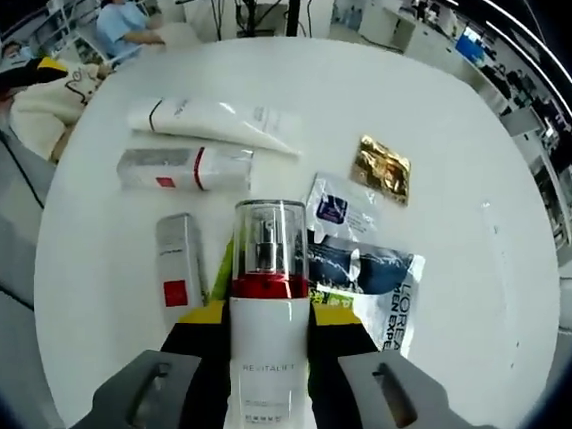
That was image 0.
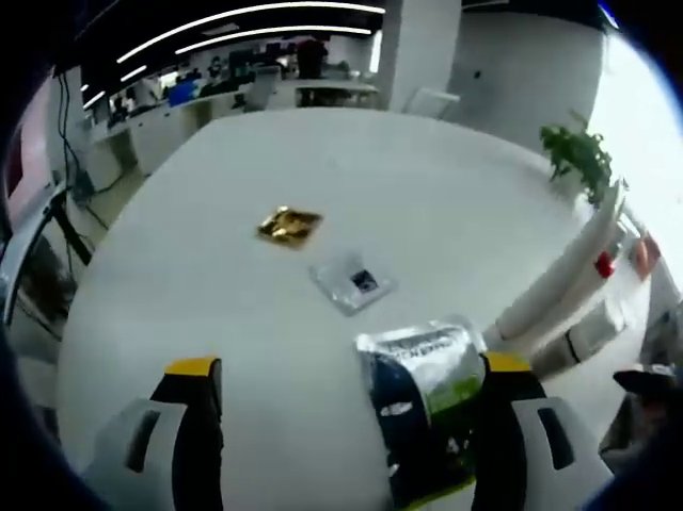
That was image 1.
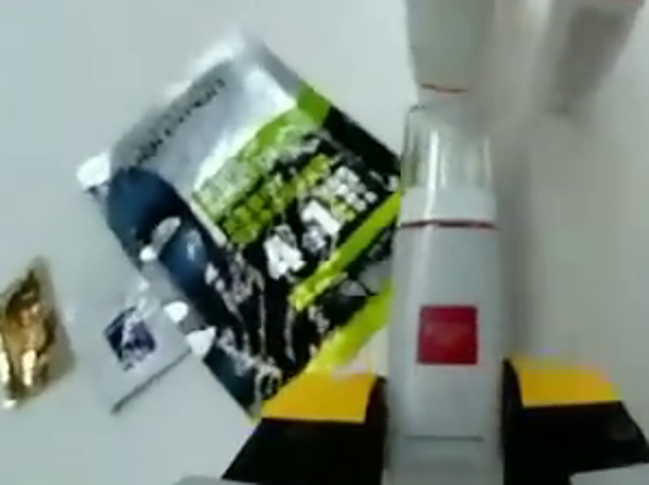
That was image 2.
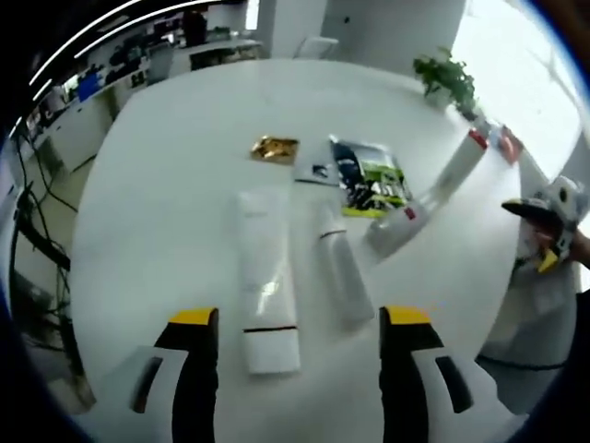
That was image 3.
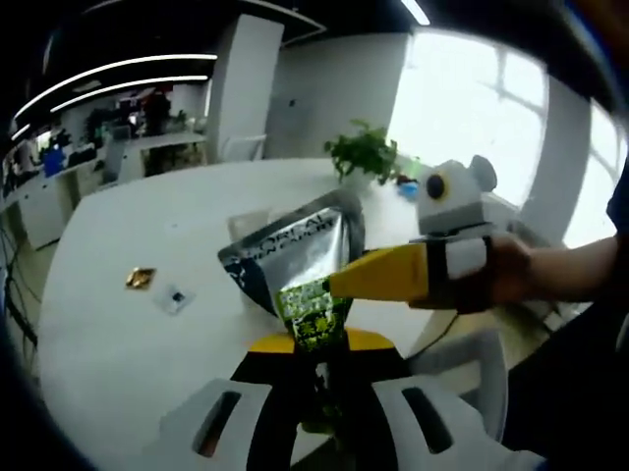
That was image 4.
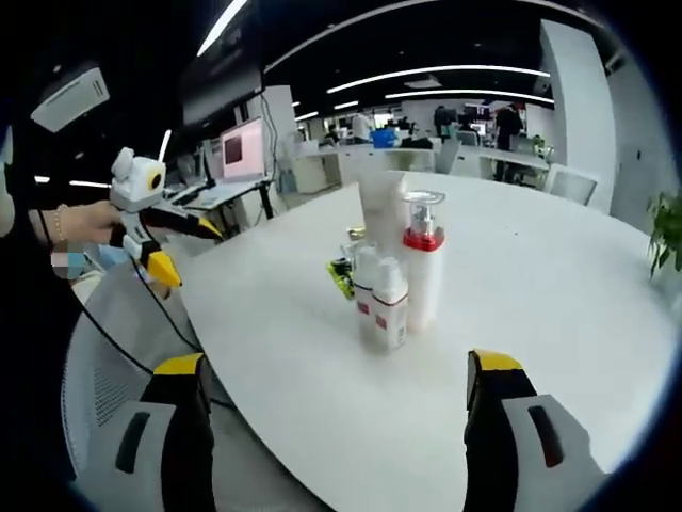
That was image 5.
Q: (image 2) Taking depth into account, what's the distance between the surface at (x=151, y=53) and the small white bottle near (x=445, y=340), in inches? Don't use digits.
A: nine inches
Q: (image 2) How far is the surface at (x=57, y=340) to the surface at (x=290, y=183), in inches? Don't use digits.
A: six inches
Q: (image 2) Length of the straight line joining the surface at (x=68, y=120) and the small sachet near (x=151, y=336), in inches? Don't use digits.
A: six inches
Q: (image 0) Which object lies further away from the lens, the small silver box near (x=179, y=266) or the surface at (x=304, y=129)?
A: the surface at (x=304, y=129)
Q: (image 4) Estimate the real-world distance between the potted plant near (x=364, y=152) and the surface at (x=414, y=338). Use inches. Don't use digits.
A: thirty-one inches
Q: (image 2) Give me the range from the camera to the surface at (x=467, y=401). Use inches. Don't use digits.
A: four inches
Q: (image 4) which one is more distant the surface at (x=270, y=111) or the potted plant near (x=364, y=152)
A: the surface at (x=270, y=111)
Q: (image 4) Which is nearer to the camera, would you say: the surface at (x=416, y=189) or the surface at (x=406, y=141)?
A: the surface at (x=416, y=189)
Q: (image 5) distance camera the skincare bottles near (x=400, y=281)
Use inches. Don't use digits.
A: eight inches
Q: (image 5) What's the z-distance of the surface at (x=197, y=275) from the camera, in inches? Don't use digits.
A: nineteen inches
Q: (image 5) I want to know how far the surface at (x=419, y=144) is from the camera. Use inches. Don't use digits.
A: ninety-two inches
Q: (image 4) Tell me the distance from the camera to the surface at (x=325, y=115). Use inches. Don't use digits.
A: one hundred six inches
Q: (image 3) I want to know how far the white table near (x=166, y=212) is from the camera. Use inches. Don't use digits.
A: eight inches
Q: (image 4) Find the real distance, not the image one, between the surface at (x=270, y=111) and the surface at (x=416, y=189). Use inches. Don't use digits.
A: one hundred thirty inches
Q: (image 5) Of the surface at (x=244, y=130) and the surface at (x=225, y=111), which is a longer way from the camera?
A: the surface at (x=244, y=130)
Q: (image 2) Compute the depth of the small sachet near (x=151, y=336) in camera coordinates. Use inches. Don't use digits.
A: eight inches
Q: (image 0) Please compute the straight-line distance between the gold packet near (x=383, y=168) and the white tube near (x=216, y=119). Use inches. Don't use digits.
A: seven inches
